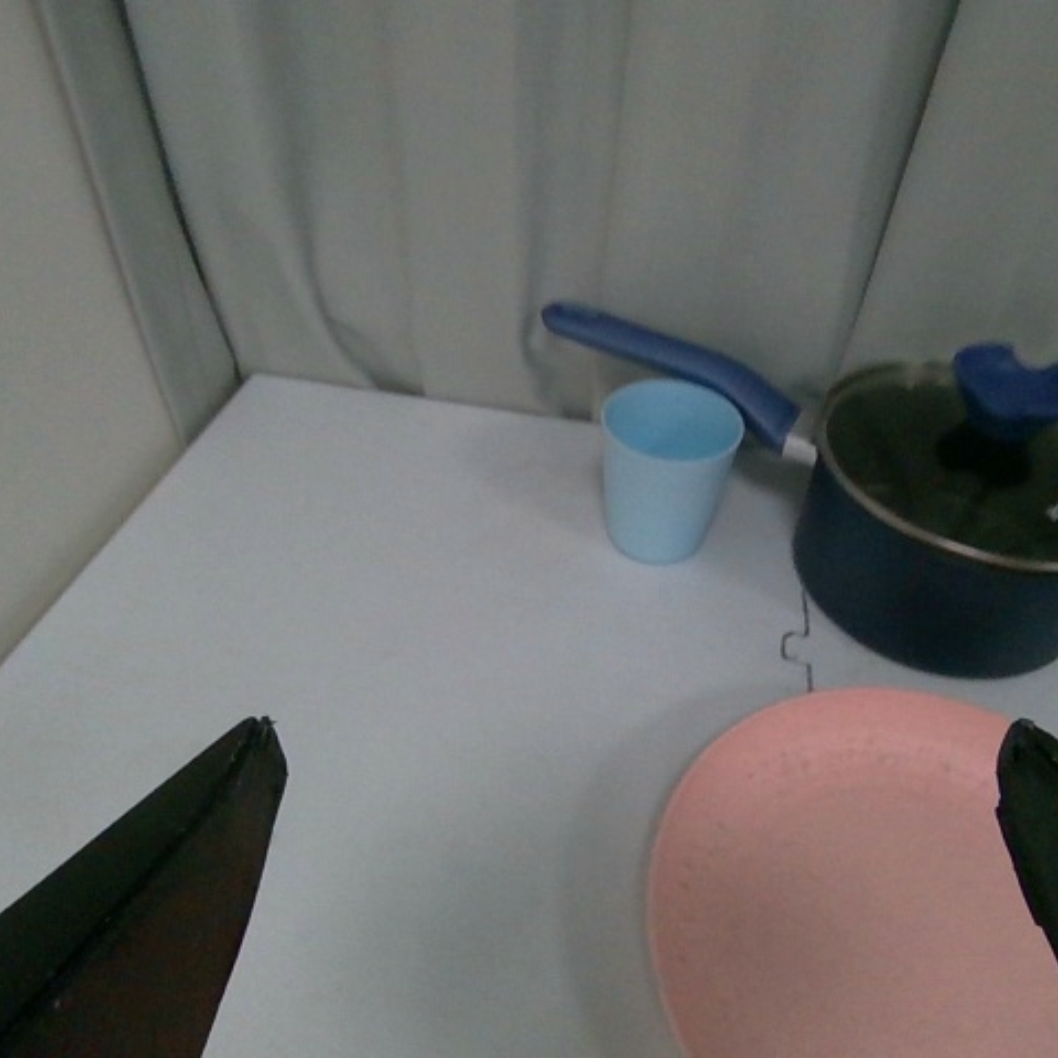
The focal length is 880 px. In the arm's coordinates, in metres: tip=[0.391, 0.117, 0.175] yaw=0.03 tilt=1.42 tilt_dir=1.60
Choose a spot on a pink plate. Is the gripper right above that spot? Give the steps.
Pink plate: at (862, 871)
Spot straight below the gripper: below the picture
Offset right in the picture ≈ 0.141 m
Offset up in the picture ≈ 0.136 m
Picture right, in the arm's axes = (cos(yaw), sin(yaw)) = (cos(0.03), sin(0.03)) = (1.000, 0.030)
Picture up, in the arm's axes = (-sin(yaw), cos(yaw)) = (-0.030, 1.000)
Move = offset right * picture right + offset up * picture up = 0.141 * (1.000, 0.030) + 0.136 * (-0.030, 1.000) = (0.137, 0.140) m
Goal = tip + move = (0.391, 0.117) + (0.137, 0.140) = (0.528, 0.257) m
Distance to move = sqrt(0.137^2 + 0.140^2) = 0.196 m
Lined up (within 0.02 m)? 0.196 >= 0.02, so no
